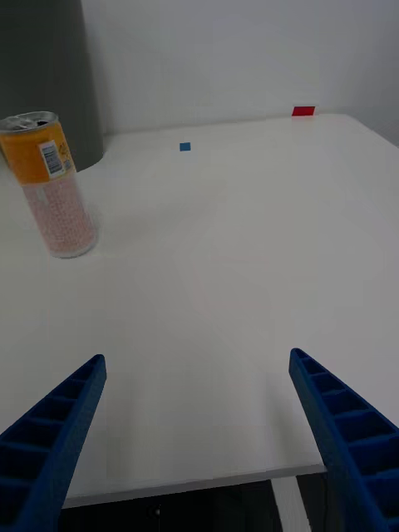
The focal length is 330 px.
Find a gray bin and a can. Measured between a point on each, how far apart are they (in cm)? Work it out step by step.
Gray bin: pixel (50, 76), depth ≈ 41.9 cm
Can: pixel (54, 187), depth ≈ 29.0 cm
Difference in the image plane ≈ 18.8 cm
Depth difference = 41.9 − 29.0 = 12.9 cm
Total distance = √(difference in the image plane² + depth difference²) = √(18.8² + 12.9²) = 22.8 cm
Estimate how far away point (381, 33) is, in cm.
57.4
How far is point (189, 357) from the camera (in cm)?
24.0
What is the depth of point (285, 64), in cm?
59.4
